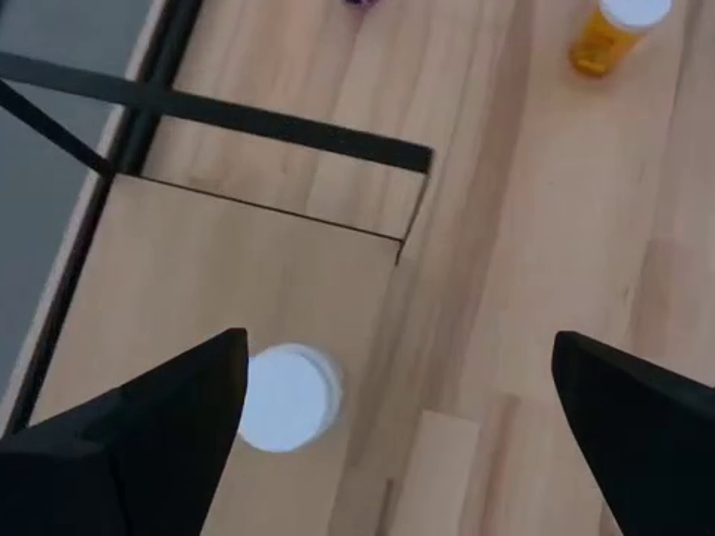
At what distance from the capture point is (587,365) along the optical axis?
0.092 meters

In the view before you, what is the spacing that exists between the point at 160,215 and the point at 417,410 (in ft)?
0.723

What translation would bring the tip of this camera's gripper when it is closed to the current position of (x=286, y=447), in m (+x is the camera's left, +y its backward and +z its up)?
(0.042, -0.092, -0.055)

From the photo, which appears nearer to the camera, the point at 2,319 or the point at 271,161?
the point at 271,161

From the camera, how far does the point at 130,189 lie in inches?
12.76

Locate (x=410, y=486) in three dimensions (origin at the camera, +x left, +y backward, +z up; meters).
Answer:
(-0.037, -0.330, -0.151)

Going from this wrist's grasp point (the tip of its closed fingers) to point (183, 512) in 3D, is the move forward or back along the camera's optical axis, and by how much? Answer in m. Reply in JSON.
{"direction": "back", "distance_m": 0.033}

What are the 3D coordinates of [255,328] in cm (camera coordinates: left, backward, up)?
(6.4, -30.7, -3.8)

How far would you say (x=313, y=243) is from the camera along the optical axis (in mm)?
316

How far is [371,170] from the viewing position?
0.372 m

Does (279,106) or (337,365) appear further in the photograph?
(279,106)

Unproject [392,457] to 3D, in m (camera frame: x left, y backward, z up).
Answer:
(-0.025, -0.334, -0.132)

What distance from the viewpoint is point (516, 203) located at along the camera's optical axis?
1.196ft

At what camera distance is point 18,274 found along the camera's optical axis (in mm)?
1255

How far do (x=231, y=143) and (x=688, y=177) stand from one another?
1.165 feet

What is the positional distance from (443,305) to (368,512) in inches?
6.01

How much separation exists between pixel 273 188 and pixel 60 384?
0.194 metres

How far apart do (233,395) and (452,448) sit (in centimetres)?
27.5

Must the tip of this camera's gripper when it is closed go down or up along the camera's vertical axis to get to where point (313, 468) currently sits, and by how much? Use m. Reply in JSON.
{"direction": "down", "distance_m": 0.102}

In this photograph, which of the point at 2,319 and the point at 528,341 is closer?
the point at 528,341

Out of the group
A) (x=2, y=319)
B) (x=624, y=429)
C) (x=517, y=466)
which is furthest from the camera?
(x=2, y=319)

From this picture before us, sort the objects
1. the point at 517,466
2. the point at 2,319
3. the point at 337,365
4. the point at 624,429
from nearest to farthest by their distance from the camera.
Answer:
1. the point at 624,429
2. the point at 337,365
3. the point at 517,466
4. the point at 2,319

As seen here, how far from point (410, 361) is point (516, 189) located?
6.01 inches

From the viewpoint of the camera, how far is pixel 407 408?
13.37 inches

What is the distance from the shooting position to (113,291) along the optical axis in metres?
0.311

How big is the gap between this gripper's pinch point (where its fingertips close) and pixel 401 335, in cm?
24.2

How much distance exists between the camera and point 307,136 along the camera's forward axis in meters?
0.184
